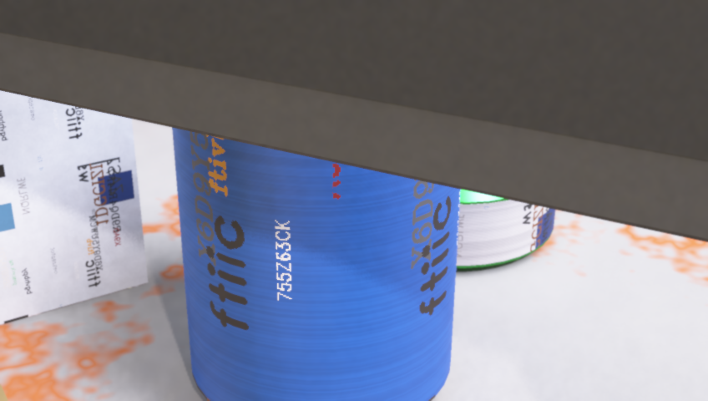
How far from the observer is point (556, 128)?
131 mm

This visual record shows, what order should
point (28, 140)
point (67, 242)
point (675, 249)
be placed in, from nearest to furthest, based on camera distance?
point (28, 140) < point (67, 242) < point (675, 249)

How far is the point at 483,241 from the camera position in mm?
358

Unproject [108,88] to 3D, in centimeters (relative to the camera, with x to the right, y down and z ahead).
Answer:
(-4.1, -1.9, 16.7)

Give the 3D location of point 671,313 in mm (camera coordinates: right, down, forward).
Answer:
(110, 39, 342)

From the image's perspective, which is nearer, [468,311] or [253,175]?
[253,175]

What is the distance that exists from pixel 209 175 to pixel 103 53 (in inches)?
3.41

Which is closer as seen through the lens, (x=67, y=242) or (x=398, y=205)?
(x=398, y=205)

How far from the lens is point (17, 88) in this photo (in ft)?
0.580

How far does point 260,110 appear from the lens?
0.153 metres

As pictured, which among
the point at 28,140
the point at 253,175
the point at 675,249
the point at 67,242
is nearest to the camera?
the point at 253,175

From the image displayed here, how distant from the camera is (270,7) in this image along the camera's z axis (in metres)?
0.145

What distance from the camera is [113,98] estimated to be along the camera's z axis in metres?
0.167

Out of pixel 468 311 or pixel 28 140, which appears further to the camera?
pixel 468 311

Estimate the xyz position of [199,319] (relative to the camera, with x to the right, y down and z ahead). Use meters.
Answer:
(-0.044, 0.033, 0.277)

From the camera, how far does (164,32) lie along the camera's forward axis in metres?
0.156

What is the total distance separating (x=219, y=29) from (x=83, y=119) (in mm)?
183

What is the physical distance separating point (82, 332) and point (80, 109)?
7.4cm

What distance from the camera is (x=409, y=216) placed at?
0.251m

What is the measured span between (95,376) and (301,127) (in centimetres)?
18.5

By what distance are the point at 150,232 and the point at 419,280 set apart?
16.5cm

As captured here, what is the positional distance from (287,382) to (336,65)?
0.462ft

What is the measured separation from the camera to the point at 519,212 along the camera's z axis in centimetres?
35.9
